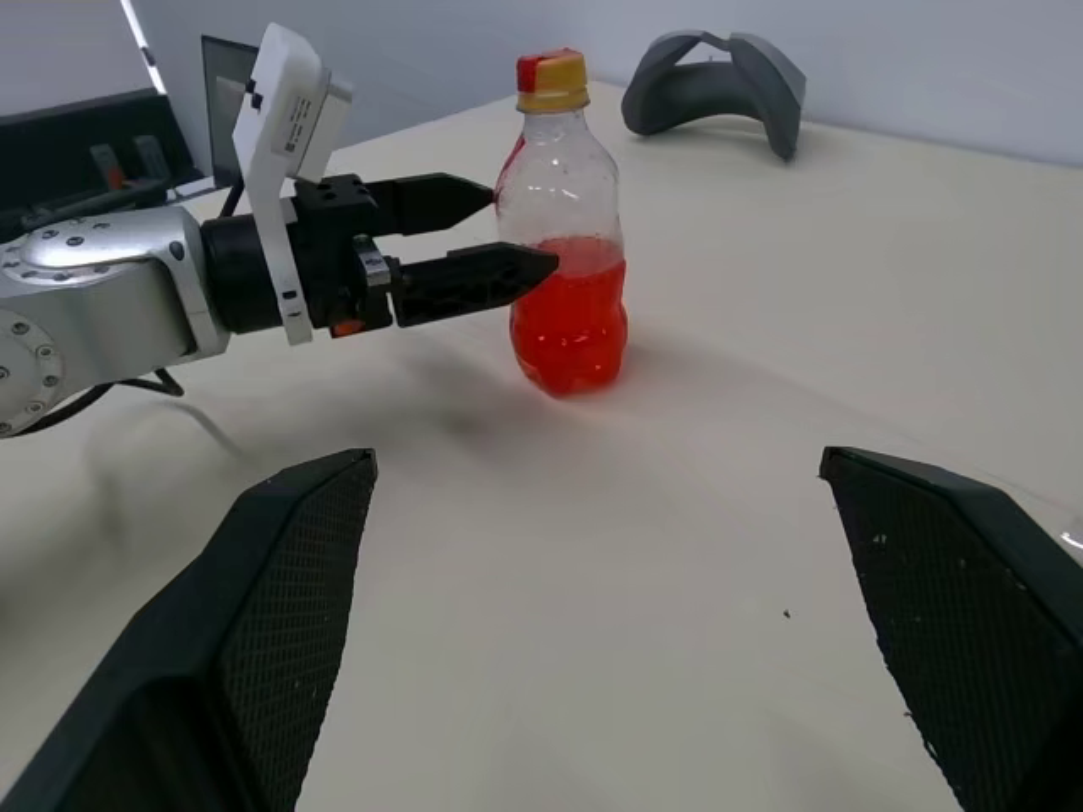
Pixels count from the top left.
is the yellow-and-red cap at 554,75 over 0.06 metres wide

no

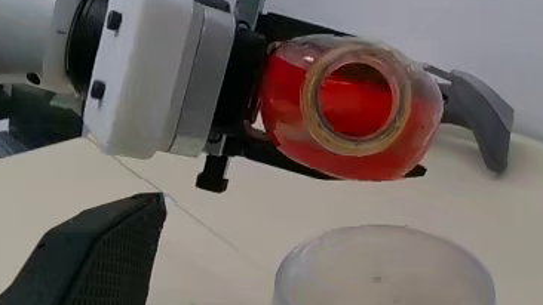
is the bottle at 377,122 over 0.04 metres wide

yes

